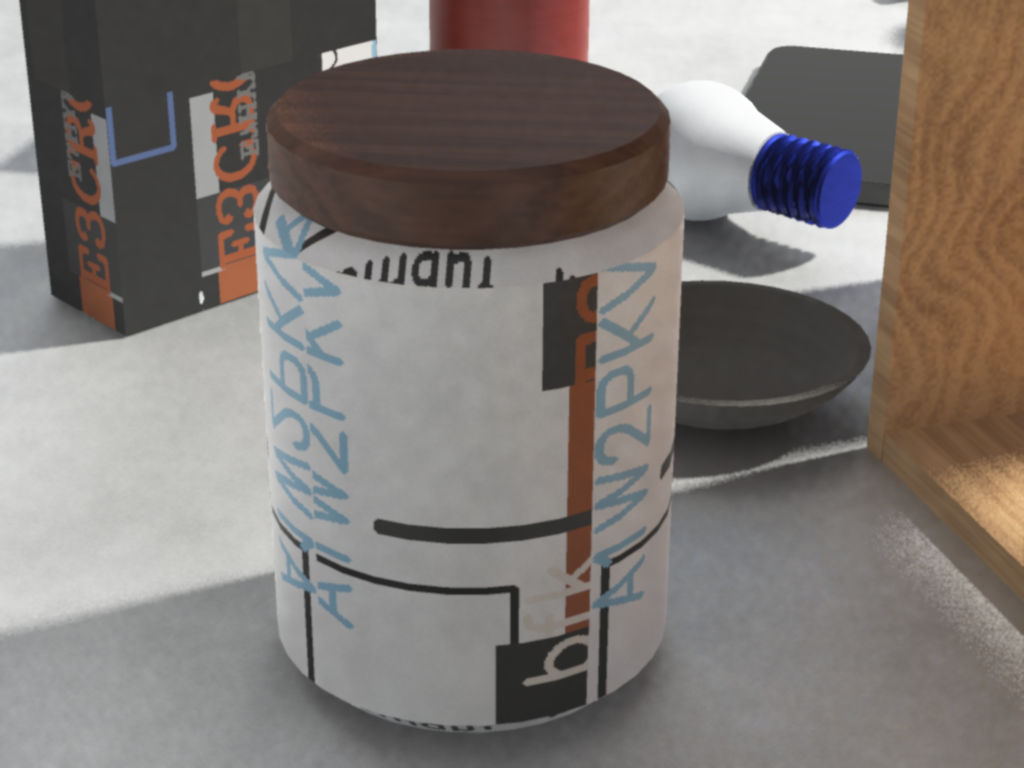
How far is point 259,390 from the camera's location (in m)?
0.534

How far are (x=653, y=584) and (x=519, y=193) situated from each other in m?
0.098

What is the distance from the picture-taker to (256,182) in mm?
579

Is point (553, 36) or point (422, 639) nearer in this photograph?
point (422, 639)

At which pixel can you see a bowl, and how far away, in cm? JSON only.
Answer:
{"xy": [760, 354], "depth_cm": 54.6}

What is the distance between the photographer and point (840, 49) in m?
0.794

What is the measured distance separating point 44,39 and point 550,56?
20.0 cm

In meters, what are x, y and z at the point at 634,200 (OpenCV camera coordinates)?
(0.022, -0.033, 0.359)

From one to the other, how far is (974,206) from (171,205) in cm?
22.5

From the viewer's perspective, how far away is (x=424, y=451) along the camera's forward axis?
0.362 metres

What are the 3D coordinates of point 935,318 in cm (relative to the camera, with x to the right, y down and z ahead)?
(10.5, -1.6, 48.5)

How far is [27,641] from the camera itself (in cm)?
42.5

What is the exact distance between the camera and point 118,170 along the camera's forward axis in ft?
1.782

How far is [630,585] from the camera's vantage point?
0.391 m

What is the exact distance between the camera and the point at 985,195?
0.474m

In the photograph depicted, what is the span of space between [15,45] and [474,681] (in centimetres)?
52.4

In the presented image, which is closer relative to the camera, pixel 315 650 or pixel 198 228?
pixel 315 650

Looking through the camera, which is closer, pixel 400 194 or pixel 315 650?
pixel 400 194
